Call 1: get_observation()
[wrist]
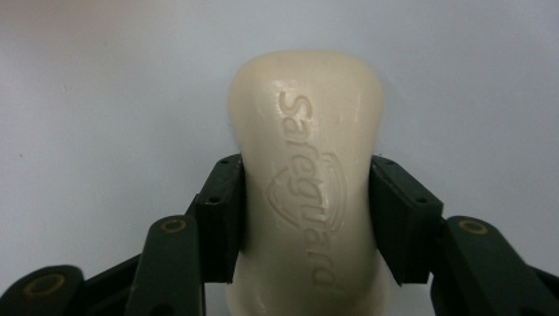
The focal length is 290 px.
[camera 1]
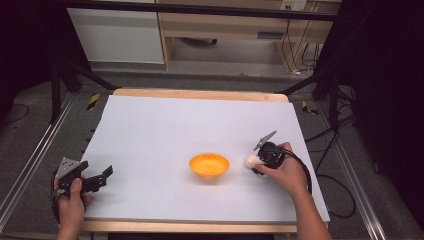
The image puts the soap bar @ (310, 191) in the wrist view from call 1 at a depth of 0.072 m.
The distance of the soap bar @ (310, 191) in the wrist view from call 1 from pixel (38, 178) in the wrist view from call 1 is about 0.111 m.
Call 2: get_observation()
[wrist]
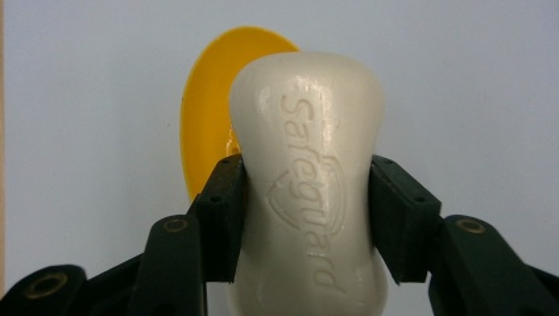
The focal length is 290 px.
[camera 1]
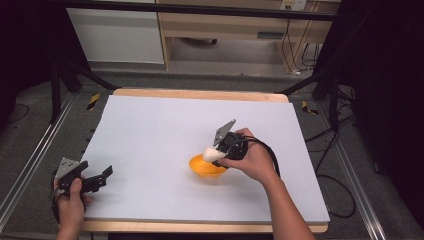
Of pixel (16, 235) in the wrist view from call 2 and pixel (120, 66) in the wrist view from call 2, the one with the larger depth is pixel (120, 66) in the wrist view from call 2.
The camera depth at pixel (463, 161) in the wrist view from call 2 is 0.200 m.
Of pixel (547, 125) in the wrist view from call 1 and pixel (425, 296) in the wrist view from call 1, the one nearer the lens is pixel (425, 296) in the wrist view from call 1.
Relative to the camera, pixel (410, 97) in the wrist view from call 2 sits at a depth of 0.208 m.
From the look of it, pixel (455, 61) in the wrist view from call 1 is 0.120 m from the camera.
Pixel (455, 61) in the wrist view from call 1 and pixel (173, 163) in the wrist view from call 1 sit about 0.124 m from each other.
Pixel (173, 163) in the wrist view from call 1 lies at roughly 0.114 m from the camera.
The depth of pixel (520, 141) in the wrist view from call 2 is 0.207 m.
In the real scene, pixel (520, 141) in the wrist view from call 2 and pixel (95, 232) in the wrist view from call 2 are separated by 0.293 m, point to point.
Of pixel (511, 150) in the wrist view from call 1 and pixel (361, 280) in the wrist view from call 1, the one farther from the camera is pixel (511, 150) in the wrist view from call 1.
